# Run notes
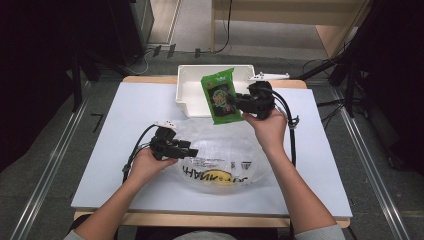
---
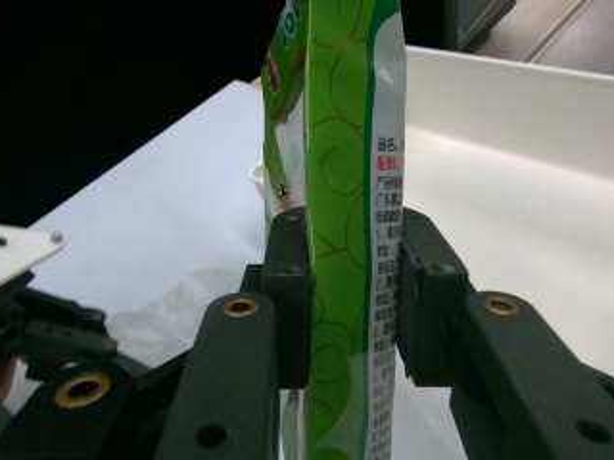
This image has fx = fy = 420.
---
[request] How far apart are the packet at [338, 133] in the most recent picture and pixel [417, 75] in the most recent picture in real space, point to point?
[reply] 339mm
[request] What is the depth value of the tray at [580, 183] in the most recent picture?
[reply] 324mm
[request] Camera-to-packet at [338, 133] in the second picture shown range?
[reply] 74mm
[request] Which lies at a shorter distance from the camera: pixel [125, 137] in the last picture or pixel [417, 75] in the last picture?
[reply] pixel [417, 75] in the last picture
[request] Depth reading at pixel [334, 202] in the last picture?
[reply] 77mm
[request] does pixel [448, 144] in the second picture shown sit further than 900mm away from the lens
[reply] no
